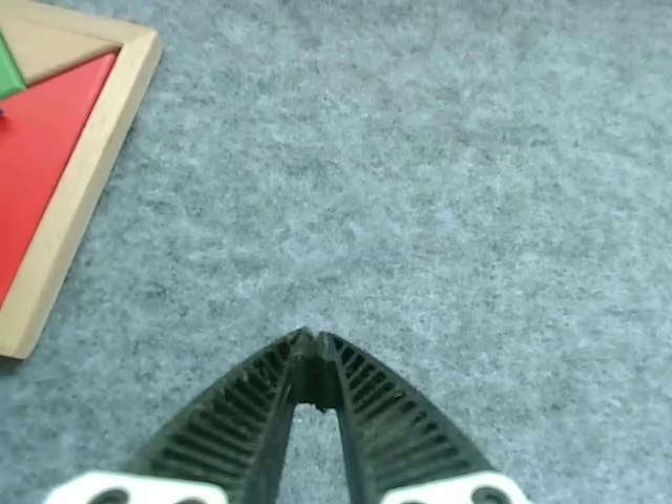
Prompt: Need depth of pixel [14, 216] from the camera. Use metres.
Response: 0.15 metres

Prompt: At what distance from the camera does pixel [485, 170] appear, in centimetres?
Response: 17 centimetres

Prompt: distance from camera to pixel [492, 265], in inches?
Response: 6 inches

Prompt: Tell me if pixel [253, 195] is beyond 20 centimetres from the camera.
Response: no

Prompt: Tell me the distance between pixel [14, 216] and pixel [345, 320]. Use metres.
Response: 0.11 metres

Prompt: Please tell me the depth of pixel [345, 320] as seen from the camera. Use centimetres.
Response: 15 centimetres

